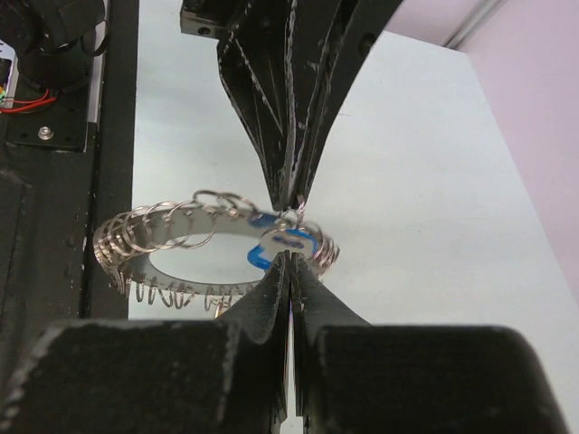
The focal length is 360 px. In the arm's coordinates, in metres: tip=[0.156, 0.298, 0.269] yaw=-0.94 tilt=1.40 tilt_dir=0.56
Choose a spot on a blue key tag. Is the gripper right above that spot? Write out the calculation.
Blue key tag: pixel (276, 241)
Going straight down, the gripper lands at: (200, 348)
Error right in the image ≈ 0.003 m
Error up in the image ≈ 0.020 m
Image right, in the arm's axes = (cos(yaw), sin(yaw)) = (cos(-0.94), sin(-0.94)) = (0.590, -0.808)
Image up, in the arm's axes = (-sin(yaw), cos(yaw)) = (0.808, 0.590)
Move = error right × image right + error up × image up = 0.003 × (0.590, -0.808) + 0.020 × (0.808, 0.590) = (0.018, 0.009) m
New position = tip + move = (0.156, 0.298) + (0.018, 0.009) = (0.174, 0.307) m
Length of the move = √(0.018² + 0.009²) = 0.02012 m
Lined up (within 0.02 m)? 0.02012 ≥ 0.02, so no
